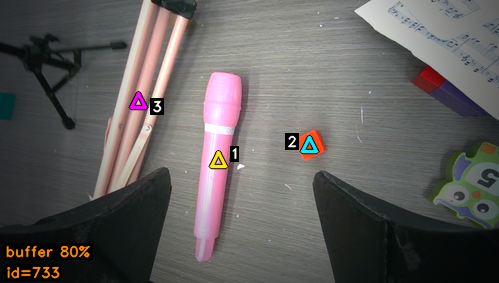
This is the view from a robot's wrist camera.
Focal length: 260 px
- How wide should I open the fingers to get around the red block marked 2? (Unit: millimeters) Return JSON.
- {"result_mm": 27}
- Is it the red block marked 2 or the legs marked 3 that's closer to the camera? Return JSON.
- {"result": "red block"}
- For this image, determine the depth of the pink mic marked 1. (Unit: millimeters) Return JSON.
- {"result_mm": 299}
